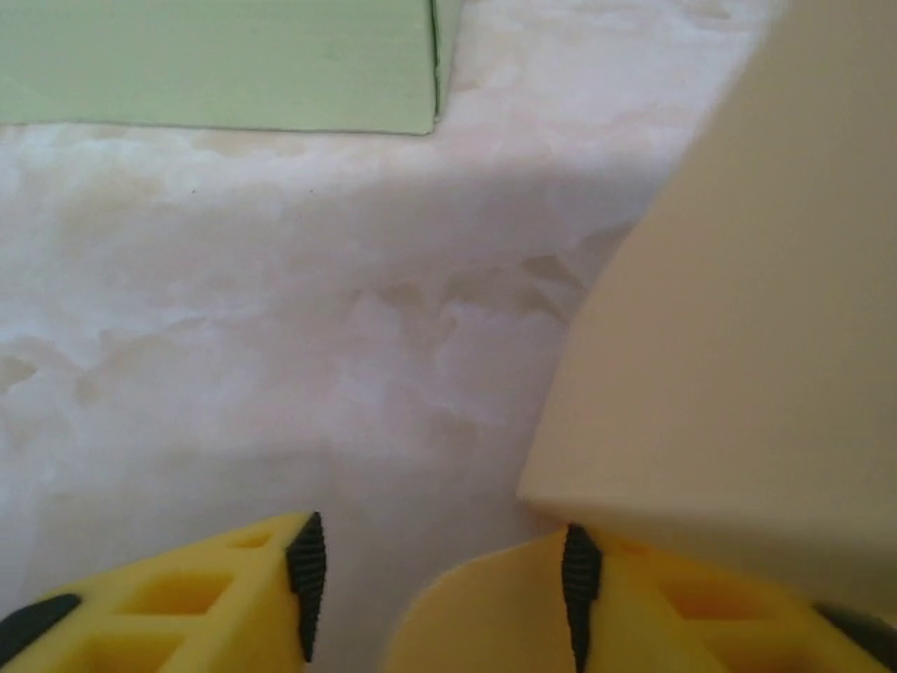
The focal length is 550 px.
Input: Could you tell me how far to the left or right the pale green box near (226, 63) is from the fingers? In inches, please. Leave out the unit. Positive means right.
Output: -2
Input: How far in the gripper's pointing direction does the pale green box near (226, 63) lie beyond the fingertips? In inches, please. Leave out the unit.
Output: 4
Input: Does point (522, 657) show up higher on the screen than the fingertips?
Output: no
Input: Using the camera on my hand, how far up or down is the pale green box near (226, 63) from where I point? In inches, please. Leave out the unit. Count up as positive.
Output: 3
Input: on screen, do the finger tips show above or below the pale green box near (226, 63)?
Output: below
